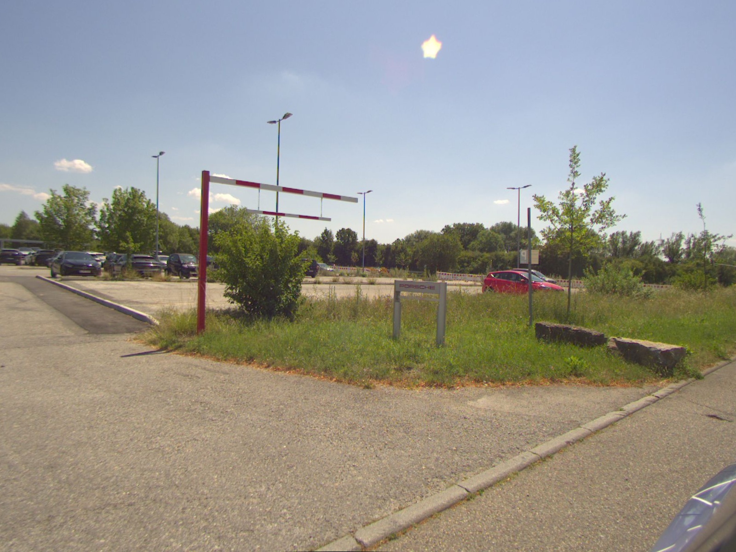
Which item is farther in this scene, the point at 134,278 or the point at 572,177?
the point at 134,278

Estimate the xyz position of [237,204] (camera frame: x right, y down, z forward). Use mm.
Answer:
(-18423, -9606, 63074)

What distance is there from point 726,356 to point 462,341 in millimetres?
4826

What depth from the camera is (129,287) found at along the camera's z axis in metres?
18.2

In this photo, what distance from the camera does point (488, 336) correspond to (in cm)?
859

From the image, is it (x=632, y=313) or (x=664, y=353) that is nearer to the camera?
(x=664, y=353)

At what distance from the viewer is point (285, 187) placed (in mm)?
8816

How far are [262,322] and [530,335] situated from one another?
16.2ft

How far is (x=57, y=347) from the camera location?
651 centimetres

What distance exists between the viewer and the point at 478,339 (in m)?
8.26

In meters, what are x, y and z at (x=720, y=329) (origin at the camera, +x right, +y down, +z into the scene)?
(8.40, 1.23, 11.47)

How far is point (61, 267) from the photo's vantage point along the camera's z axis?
22330 millimetres

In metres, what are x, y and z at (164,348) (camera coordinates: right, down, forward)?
(-3.20, 1.10, 7.00)

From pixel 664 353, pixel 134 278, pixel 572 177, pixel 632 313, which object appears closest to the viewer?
pixel 664 353

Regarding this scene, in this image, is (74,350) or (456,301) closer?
(74,350)

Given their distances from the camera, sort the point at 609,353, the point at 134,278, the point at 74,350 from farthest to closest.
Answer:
the point at 134,278
the point at 609,353
the point at 74,350

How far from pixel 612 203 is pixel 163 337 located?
40.2 feet

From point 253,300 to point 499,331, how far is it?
16.3 feet

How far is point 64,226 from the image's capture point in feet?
152

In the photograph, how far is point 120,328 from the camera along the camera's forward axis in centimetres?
828

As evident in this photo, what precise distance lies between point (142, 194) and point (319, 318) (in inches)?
2043

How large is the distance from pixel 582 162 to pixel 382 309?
24.8ft

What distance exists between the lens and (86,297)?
1353 cm
